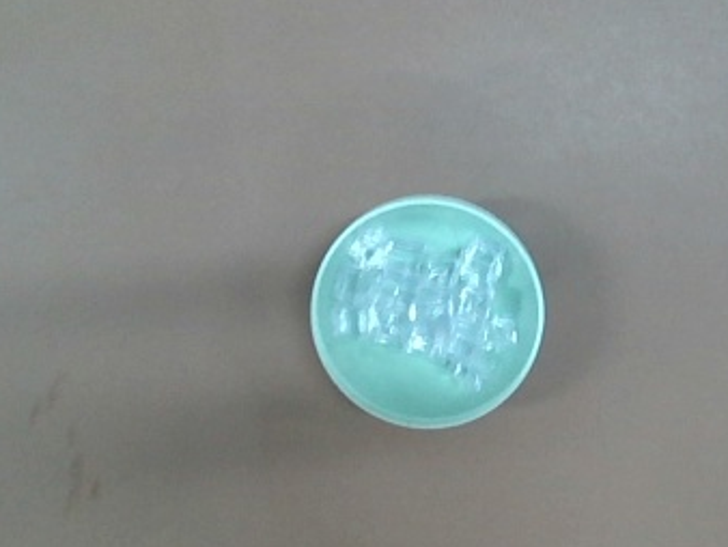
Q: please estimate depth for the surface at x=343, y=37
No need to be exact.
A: 521 mm
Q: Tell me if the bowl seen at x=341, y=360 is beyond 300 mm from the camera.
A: Yes
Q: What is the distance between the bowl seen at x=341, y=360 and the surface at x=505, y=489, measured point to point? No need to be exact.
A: 145 mm
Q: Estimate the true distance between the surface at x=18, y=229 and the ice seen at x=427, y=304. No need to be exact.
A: 270 mm
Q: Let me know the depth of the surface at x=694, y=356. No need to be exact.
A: 512 mm
